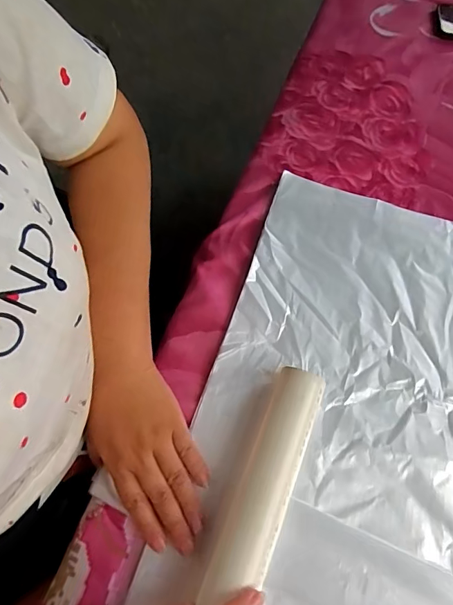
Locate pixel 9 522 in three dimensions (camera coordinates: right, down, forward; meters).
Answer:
(-0.157, 0.159, 0.336)

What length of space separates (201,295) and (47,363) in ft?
0.595

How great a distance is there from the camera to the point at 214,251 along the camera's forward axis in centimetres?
44.4

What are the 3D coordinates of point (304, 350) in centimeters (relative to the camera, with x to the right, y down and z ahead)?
(7.4, 4.4, 39.0)

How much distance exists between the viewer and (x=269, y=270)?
421 millimetres

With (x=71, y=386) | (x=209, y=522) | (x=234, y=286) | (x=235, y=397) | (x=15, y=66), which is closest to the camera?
(x=15, y=66)

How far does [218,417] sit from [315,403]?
8.5 centimetres

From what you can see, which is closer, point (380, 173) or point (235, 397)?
point (235, 397)

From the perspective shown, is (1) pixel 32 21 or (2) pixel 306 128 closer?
(1) pixel 32 21

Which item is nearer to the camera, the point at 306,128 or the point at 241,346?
the point at 241,346

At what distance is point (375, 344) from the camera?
0.391 m

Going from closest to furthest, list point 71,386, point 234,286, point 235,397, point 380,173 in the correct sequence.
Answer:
point 71,386
point 235,397
point 234,286
point 380,173

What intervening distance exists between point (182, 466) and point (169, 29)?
1.415 metres

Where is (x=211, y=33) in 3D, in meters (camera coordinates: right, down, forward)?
(-0.043, -0.825, 1.211)

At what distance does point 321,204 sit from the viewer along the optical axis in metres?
0.444

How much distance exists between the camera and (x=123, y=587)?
33.4cm

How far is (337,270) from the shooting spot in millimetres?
422

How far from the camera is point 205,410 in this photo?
0.374 metres

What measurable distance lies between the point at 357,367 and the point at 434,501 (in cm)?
11.8

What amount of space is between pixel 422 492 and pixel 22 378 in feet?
1.019

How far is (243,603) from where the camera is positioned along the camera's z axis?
28.4cm

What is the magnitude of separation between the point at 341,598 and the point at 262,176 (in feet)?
1.299

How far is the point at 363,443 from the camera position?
0.357 metres
